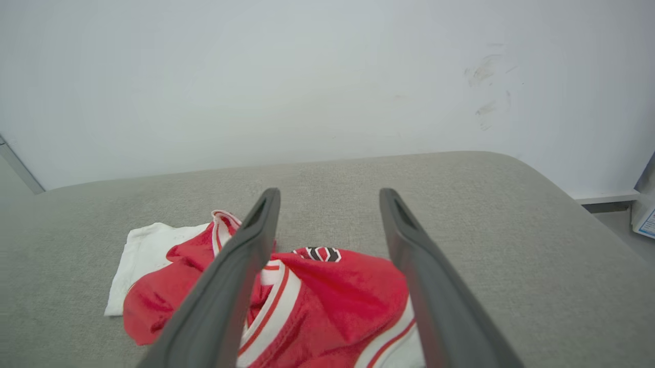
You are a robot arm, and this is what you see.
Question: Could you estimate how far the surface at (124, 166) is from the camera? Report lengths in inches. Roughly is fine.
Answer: 29

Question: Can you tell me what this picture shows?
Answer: A gripper's two dark fingers reach over a grey surface where a red cloth with white stripes lies next to a white piece of fabric, with a pale wall behind.

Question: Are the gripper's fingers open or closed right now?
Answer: Open

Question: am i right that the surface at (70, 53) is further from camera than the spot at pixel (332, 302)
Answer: yes

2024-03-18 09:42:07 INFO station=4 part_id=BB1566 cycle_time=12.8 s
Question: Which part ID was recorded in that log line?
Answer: The recorded part ID is BB1566.

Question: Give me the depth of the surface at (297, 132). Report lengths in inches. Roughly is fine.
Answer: 26

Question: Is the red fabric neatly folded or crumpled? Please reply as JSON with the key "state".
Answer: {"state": "crumpled"}

